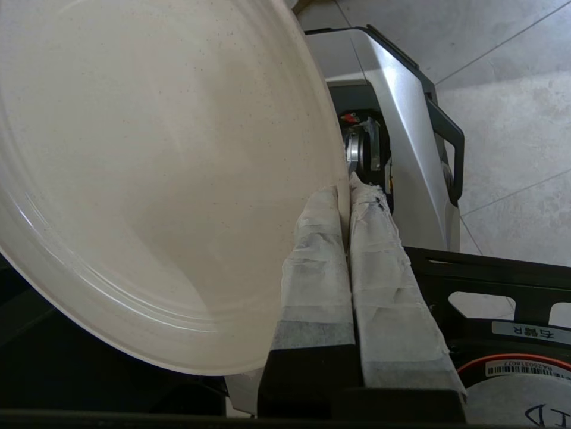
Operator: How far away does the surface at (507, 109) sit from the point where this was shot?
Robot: 83.5 cm
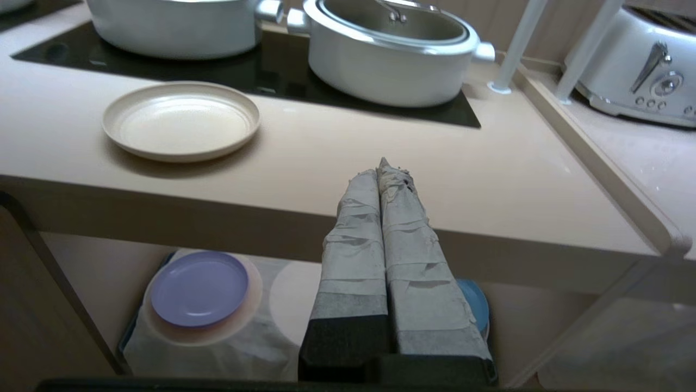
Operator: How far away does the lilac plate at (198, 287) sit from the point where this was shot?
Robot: 74.9 cm
